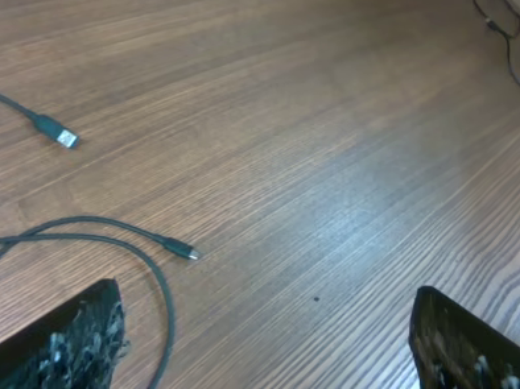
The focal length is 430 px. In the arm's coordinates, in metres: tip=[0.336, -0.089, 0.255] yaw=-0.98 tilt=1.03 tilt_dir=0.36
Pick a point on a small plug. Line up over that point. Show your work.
Small plug: pixel (48, 125)
Spot straight below the gripper: (138, 369)
Gap right in the picture ≈ -0.106 m
Gap up in the picture ≈ 0.183 m
Picture right, in the arm's axes = (cos(yaw), sin(yaw)) = (cos(-0.98), sin(-0.98)) = (0.557, -0.830)
Picture up, in the arm's axes = (-sin(yaw), cos(yaw)) = (0.830, 0.557)
Move = gap right · picture right + gap up · picture up = -0.106 · (0.557, -0.830) + 0.183 · (0.830, 0.557) = (0.093, 0.190) m
Target = tip + move = (0.336, -0.089) + (0.093, 0.190) = (0.429, 0.101) m
Distance to move = √(0.093² + 0.190²) = 0.212 m
Lined up to begin with (within 0.02 m)? 0.212 ≥ 0.02, so no
